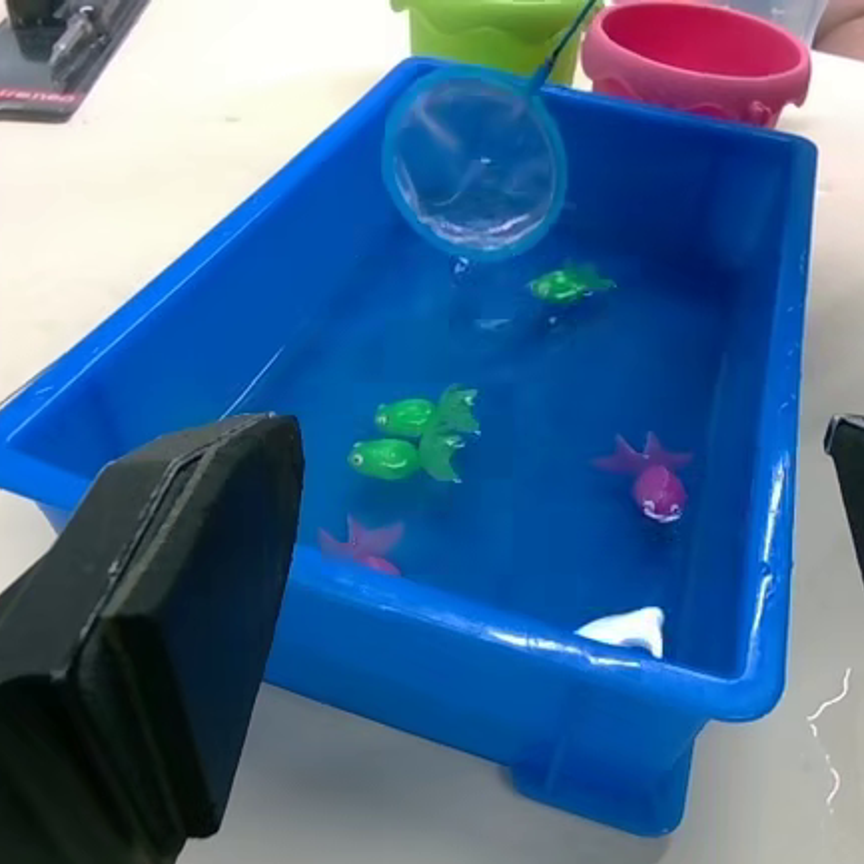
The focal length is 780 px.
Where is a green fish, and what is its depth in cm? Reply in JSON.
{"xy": [573, 284], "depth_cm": 33.9}
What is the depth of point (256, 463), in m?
0.079
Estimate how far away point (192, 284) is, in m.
0.223
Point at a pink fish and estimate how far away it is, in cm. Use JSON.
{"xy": [657, 487], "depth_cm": 25.5}
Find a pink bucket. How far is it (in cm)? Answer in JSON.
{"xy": [733, 48], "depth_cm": 41.3}
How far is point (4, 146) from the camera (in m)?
0.425
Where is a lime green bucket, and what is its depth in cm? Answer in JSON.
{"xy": [505, 34], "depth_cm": 36.8}
